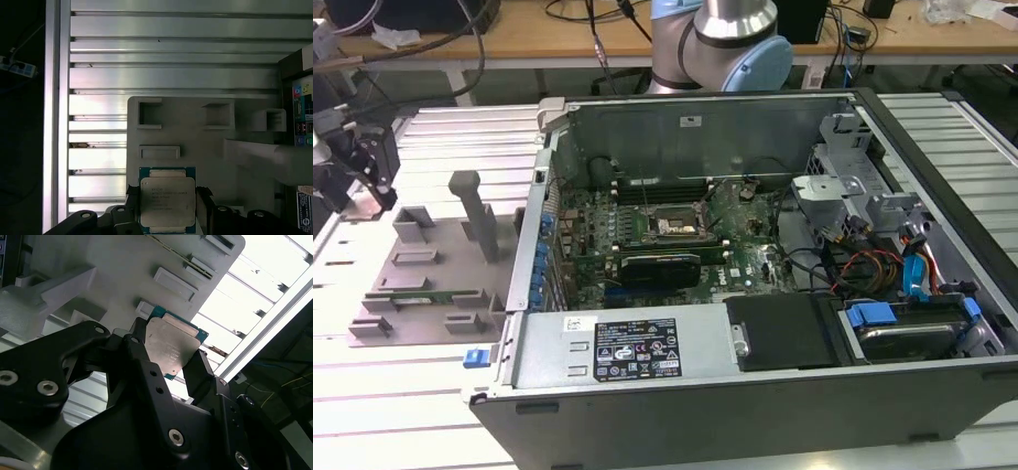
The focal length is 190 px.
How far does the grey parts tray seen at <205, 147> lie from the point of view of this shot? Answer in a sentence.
The grey parts tray seen at <205, 147> has a depth from the camera of 282mm.
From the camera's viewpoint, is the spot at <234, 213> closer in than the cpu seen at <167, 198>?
yes
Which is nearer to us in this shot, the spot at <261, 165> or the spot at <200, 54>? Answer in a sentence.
Comparing the spot at <261, 165> with the spot at <200, 54>, the nearer to the camera is the spot at <261, 165>.
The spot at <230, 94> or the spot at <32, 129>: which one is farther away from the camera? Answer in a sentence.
Measured from the camera, the farther of the spot at <230, 94> and the spot at <32, 129> is the spot at <32, 129>.
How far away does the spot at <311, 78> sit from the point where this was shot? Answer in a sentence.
Looking through the camera, the spot at <311, 78> is about 245mm away.
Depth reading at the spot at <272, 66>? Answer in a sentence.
The spot at <272, 66> lies at roughly 297mm from the camera.
